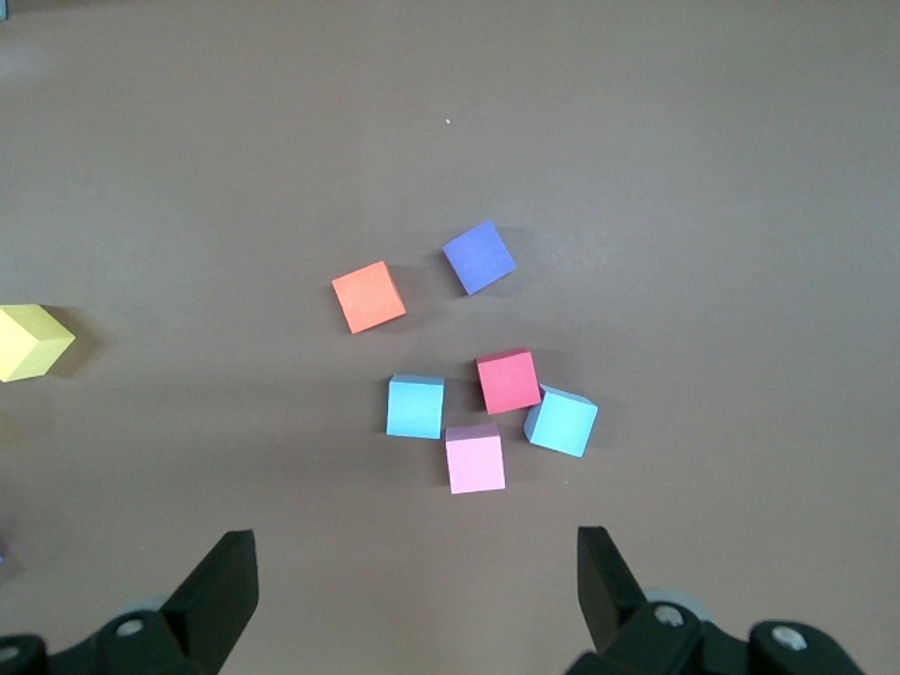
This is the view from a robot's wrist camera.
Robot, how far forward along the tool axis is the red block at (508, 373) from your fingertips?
about 43.0 cm

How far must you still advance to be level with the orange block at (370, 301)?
about 42.8 cm

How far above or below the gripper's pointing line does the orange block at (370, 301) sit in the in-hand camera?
5.1 cm up

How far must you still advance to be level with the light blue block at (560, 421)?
about 42.3 cm

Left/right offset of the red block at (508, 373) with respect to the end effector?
7.5 cm to the right

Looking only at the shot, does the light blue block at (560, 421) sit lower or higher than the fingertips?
higher

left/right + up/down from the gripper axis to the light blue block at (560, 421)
13.1 cm to the right / 7.9 cm down

